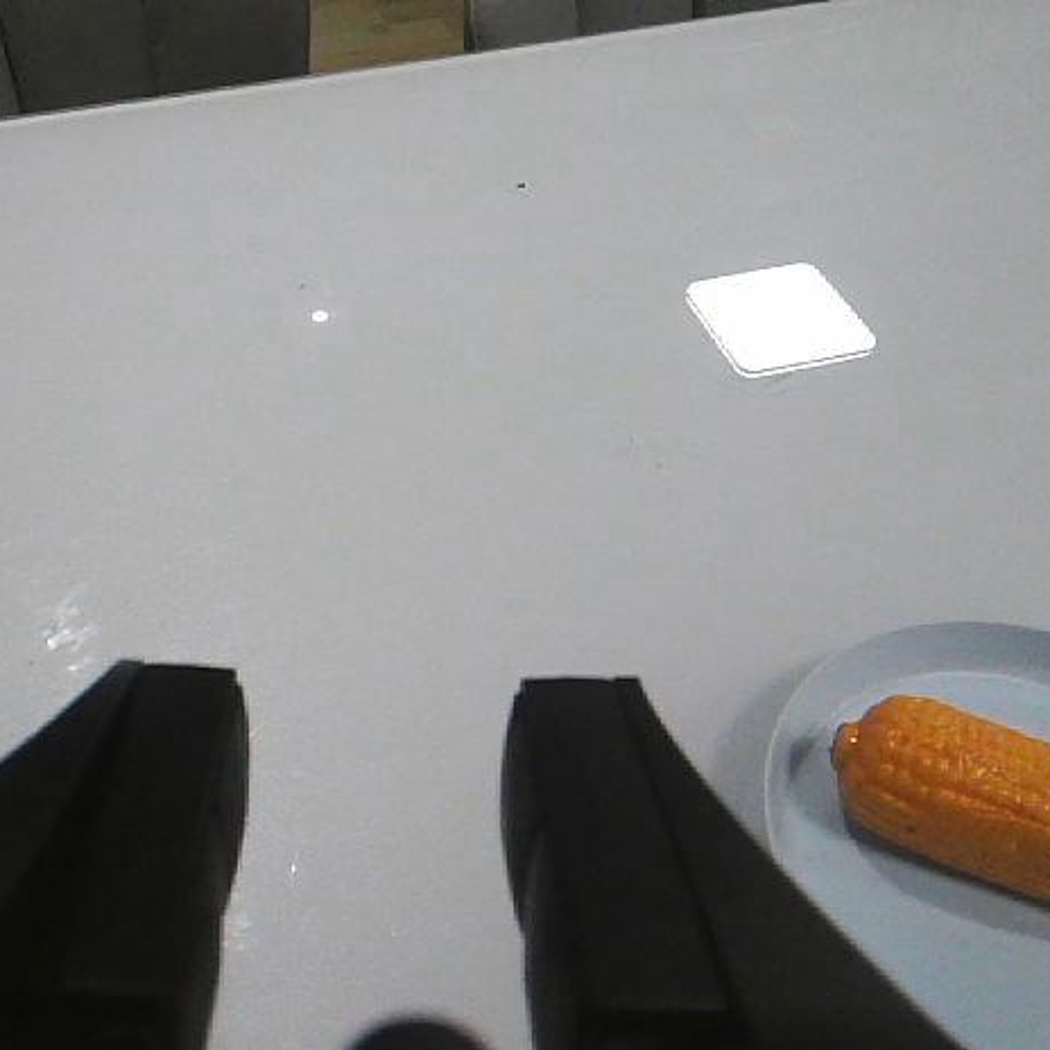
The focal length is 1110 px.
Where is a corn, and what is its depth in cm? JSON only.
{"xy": [983, 797], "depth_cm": 35.5}
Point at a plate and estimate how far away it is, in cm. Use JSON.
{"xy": [1008, 971], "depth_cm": 34.9}
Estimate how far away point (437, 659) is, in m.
0.442
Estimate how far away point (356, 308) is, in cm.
61.1
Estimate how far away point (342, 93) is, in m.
0.793
